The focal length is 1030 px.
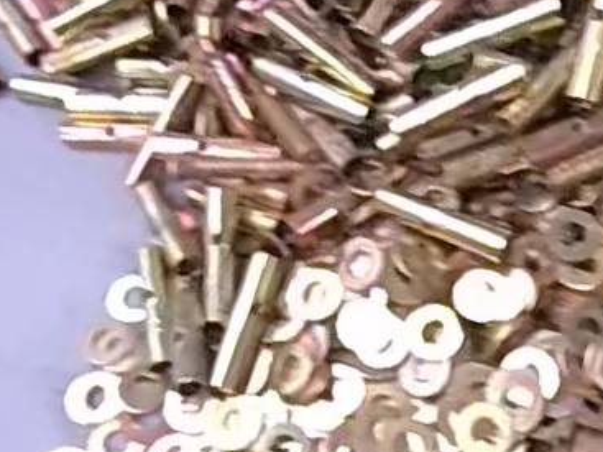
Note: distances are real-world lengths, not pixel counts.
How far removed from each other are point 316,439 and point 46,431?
8.2cm

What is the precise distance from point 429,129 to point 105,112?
12.3 centimetres

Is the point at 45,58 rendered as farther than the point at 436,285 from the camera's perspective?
Yes

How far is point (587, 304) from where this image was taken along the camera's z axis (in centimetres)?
30.3

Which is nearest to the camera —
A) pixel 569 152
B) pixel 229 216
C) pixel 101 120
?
pixel 569 152

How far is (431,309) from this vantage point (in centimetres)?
30.8

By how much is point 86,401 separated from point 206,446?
4.1 centimetres

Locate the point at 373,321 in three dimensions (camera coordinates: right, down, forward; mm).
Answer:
(22, 29, 315)

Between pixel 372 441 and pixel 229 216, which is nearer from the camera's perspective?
pixel 372 441

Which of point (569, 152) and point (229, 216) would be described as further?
point (229, 216)

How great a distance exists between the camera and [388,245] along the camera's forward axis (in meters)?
0.318

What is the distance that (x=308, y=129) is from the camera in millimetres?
335

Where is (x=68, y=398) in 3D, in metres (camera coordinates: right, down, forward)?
(-0.071, 0.053, 0.331)

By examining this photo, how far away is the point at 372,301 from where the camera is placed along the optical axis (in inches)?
12.46

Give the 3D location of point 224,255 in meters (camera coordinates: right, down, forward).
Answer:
(-0.024, 0.009, 0.332)

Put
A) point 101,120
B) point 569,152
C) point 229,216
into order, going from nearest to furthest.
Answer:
1. point 569,152
2. point 229,216
3. point 101,120

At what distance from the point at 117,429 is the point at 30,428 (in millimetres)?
26

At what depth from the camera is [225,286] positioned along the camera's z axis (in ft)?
1.084

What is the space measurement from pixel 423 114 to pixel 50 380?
0.465ft

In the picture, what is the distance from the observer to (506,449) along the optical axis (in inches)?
11.63

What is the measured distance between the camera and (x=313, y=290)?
0.323 m

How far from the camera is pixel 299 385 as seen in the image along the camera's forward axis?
31.2cm

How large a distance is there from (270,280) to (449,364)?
62mm
